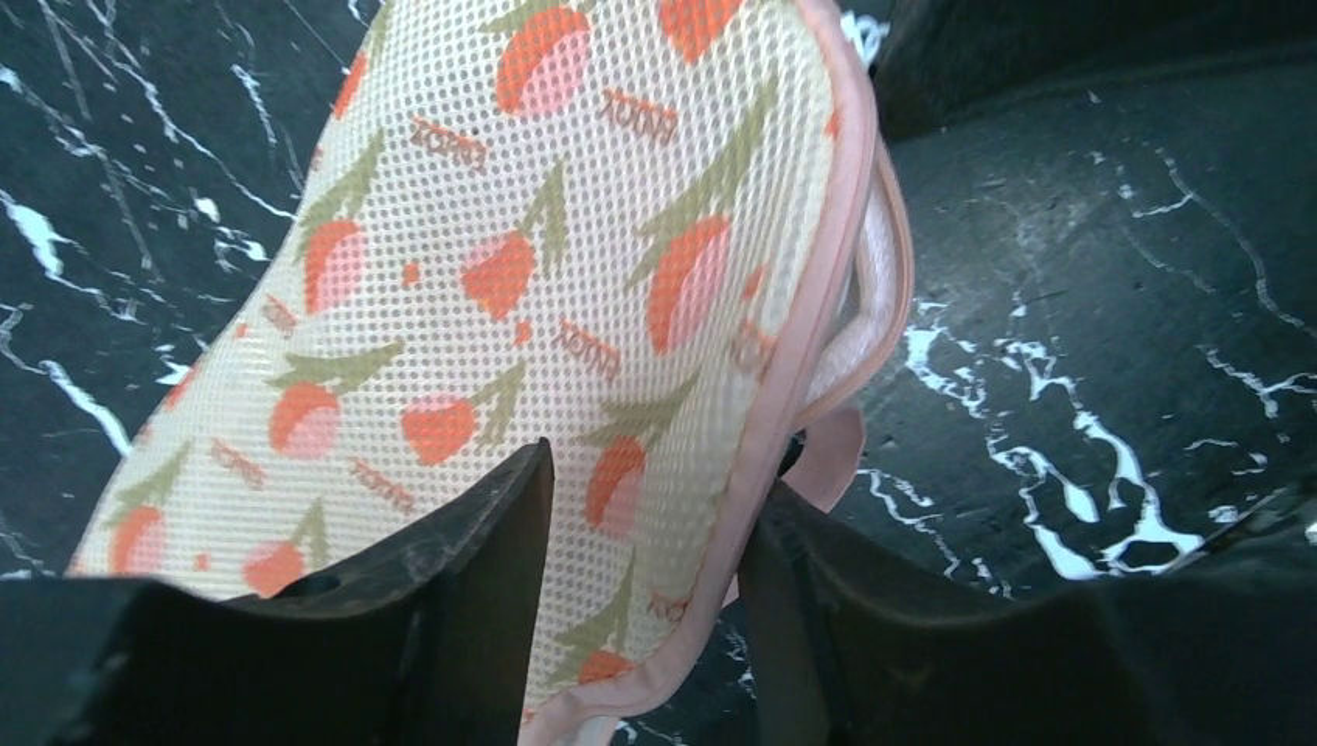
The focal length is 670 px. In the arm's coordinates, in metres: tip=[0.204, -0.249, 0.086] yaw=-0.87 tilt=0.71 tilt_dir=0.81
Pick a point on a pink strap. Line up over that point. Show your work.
Pink strap: pixel (820, 474)
Spot straight below the gripper: (637, 464)
Error right in the picture ≈ 0.051 m
Error up in the picture ≈ -0.022 m
Picture right, in the arm's axes = (cos(yaw), sin(yaw)) = (cos(-0.87), sin(-0.87)) = (0.645, -0.764)
Picture up, in the arm's axes = (-sin(yaw), cos(yaw)) = (0.764, 0.645)
Move = error right × picture right + error up × picture up = 0.051 × (0.645, -0.764) + (-0.022) × (0.764, 0.645) = (0.016, -0.053) m
Target = tip + move = (0.204, -0.249) + (0.016, -0.053) = (0.220, -0.302) m
Length of the move = √(0.016² + (-0.053)²) = 0.055 m
Already lined up (within 0.02 m)? 0.055 ≥ 0.02, so no
